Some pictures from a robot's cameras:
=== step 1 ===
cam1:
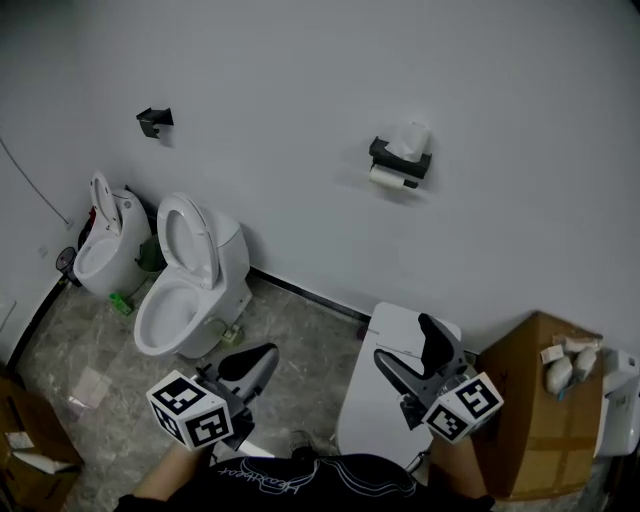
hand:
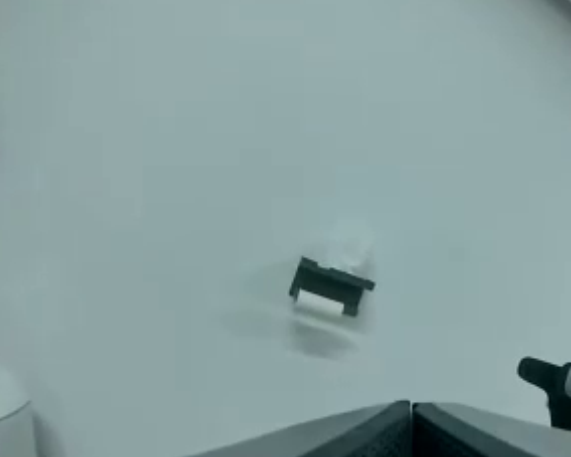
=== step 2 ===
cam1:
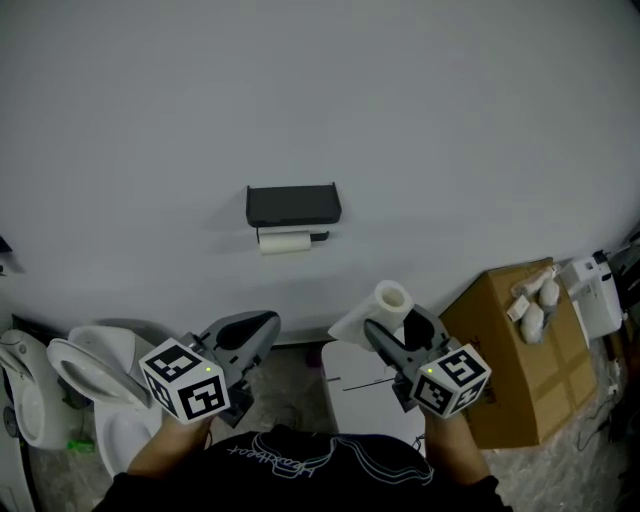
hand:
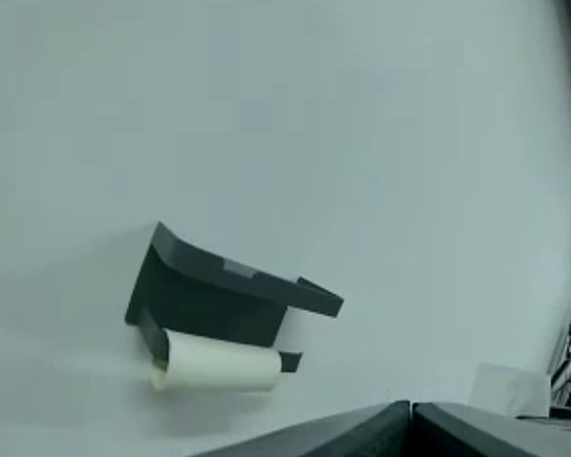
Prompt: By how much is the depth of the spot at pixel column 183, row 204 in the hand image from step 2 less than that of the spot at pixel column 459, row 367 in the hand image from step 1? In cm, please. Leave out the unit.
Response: 40.0

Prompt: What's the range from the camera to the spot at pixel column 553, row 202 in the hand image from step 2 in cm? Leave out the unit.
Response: 104.0

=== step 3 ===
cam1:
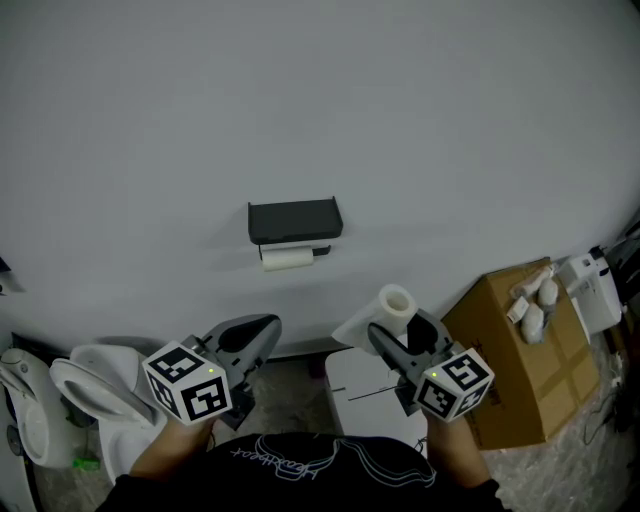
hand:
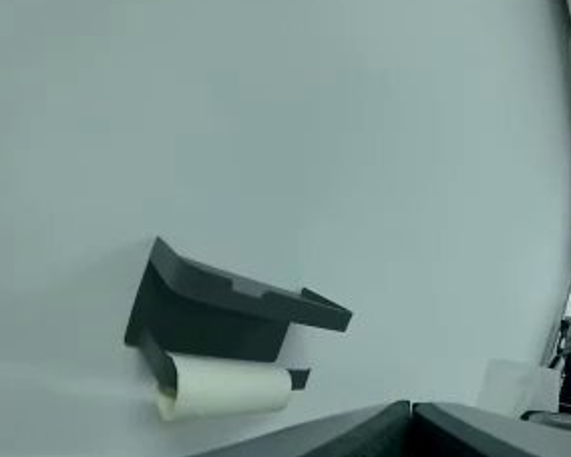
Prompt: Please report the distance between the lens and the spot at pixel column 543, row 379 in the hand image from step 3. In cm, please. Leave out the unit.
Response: 15.0

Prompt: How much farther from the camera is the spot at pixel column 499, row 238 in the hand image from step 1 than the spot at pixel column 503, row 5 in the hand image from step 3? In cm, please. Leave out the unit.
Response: 18.4

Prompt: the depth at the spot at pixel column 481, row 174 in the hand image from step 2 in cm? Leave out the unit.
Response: 59.0

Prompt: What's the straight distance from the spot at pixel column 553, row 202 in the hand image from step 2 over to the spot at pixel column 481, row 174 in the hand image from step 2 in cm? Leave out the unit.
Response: 90.3

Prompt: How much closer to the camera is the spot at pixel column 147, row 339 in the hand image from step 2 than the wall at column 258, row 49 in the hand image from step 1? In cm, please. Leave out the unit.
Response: 53.7

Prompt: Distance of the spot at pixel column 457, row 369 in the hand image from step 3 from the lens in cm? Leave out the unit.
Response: 70.3

